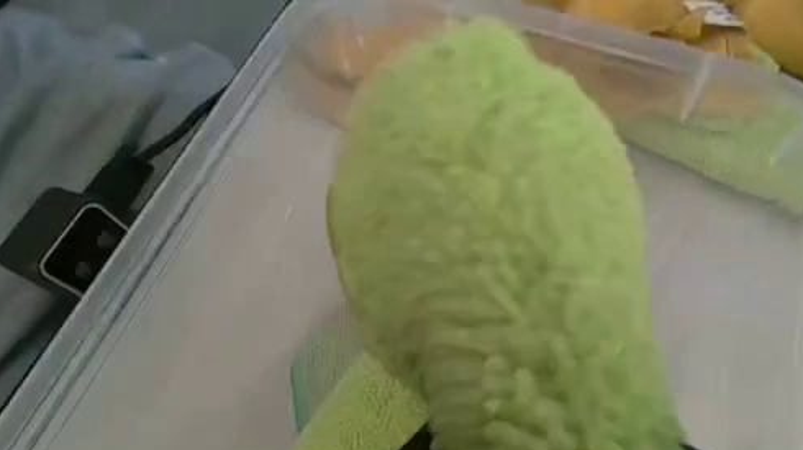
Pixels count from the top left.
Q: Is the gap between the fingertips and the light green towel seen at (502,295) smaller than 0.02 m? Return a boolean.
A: False
